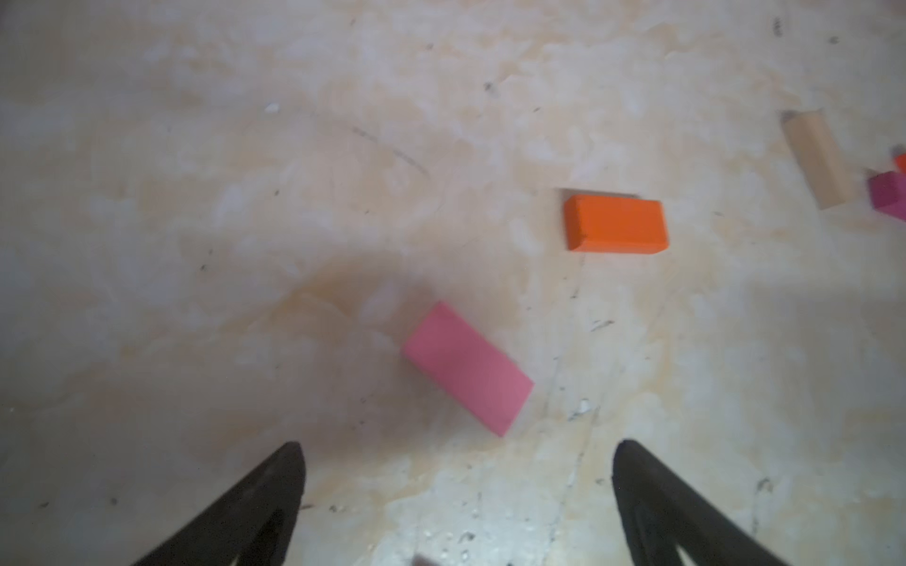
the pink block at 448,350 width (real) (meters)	0.029
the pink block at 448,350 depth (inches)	5.9
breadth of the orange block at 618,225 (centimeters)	3.1
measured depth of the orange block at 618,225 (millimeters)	185
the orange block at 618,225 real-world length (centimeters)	6.3
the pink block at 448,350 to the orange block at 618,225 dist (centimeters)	12.0
